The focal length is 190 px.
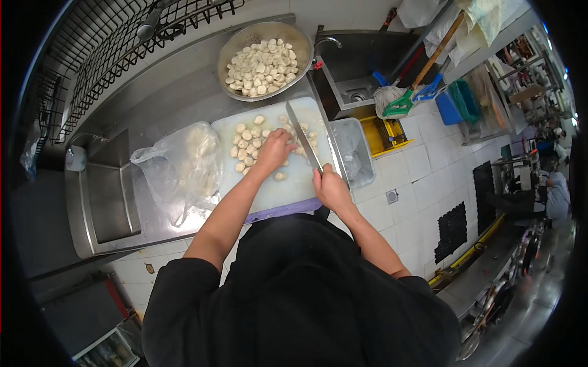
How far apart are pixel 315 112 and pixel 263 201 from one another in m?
0.34

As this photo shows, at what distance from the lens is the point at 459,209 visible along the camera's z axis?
4.869 ft

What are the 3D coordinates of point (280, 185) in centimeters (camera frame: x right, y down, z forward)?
(-5.2, 2.6, 59.7)

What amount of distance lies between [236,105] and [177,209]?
43.0 centimetres

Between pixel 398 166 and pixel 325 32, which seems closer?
pixel 325 32

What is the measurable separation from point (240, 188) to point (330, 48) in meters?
0.83

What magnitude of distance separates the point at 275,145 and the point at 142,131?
64.8cm

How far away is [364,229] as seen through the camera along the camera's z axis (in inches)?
16.47

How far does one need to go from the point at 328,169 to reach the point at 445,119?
6.458 feet

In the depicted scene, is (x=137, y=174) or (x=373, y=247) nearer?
(x=373, y=247)

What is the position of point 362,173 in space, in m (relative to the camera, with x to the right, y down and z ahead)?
(0.383, -0.019, 1.064)

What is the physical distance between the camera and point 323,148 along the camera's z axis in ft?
2.02

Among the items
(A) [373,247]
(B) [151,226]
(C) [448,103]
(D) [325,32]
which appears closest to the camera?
(A) [373,247]

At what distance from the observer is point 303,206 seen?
60.7 centimetres

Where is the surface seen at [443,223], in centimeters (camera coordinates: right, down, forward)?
(151.5, 48.3, 147.3)

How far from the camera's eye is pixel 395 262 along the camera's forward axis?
37.8cm

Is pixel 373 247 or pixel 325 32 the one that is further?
pixel 325 32

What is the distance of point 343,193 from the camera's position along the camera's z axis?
0.45 m

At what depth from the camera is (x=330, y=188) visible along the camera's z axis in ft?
1.48

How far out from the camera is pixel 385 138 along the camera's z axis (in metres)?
1.17

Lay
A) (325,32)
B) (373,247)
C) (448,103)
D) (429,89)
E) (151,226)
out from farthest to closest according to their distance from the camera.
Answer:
(448,103), (429,89), (325,32), (151,226), (373,247)

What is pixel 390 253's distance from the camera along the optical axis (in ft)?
1.28

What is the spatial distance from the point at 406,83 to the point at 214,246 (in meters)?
1.40
